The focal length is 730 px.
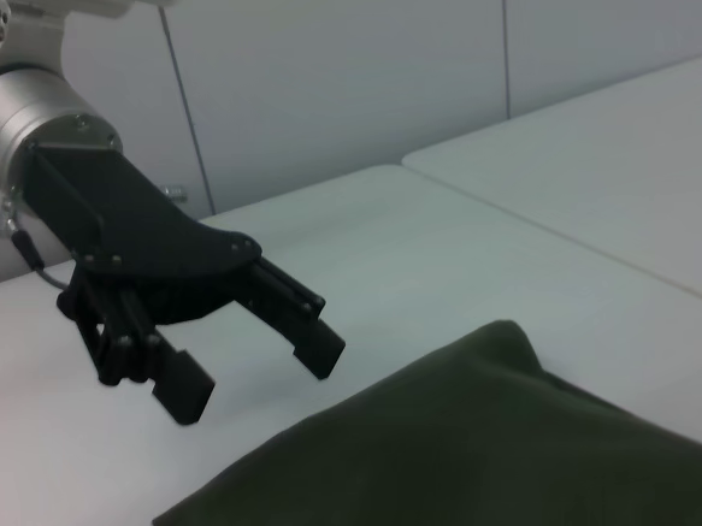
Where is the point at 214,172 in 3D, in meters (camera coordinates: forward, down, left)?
(0.820, -0.102, 0.153)

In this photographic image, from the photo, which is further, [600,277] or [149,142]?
[149,142]

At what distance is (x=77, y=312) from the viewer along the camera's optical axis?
0.334 meters

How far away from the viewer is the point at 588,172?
71.8 cm

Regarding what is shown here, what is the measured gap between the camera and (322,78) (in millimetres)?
822

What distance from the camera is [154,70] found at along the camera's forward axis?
2.464 feet

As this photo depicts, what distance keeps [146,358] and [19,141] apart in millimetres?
134

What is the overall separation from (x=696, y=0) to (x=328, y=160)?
538mm

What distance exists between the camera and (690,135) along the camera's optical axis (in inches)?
29.95

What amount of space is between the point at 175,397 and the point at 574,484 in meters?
0.202

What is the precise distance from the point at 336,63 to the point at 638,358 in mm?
508

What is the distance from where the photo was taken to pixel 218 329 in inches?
21.77

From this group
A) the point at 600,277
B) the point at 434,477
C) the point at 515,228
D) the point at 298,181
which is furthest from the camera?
the point at 298,181

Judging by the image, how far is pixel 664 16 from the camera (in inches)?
37.60

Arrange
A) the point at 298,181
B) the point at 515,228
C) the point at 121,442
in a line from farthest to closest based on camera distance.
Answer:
the point at 298,181, the point at 515,228, the point at 121,442

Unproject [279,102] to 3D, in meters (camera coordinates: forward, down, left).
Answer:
(0.815, -0.179, 0.079)

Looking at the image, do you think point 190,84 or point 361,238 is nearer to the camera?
point 361,238

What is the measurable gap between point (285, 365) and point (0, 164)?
0.718 ft

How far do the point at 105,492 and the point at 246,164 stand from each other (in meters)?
0.485

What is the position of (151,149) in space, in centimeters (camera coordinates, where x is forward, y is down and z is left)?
(78.4, -12.1, 21.4)

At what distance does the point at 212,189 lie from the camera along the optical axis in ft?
2.718

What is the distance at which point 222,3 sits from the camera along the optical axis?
751mm

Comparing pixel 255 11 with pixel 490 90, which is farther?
pixel 490 90
